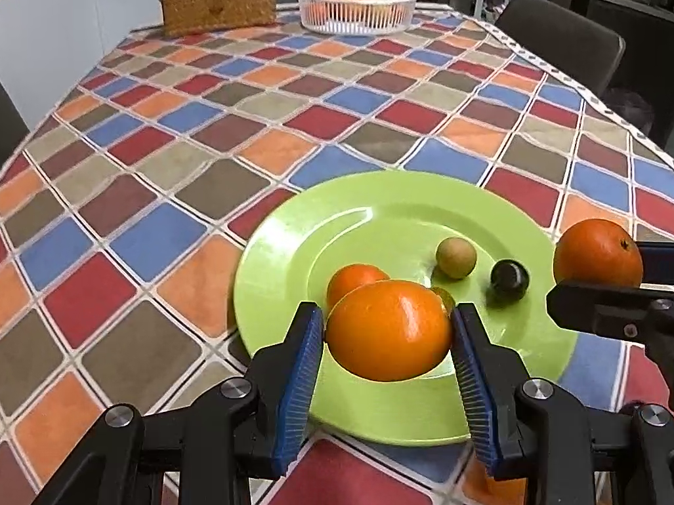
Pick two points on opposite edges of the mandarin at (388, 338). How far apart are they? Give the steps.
Actual size: about 2.9 cm
Endpoints: (388, 279), (388, 382)
Apparent size = 382 - 279 = 103 px
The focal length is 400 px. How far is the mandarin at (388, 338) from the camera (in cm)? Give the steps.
Depth = focal length * actual size / apparent size = 400 * 2.9 / 103 = 11.3 cm
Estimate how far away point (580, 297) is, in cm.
12.9
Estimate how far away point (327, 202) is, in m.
0.30
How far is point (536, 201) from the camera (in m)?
0.35
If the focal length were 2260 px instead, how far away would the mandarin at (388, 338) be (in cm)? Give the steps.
Depth = focal length * actual size / apparent size = 2260 * 2.9 / 103 = 63.6 cm
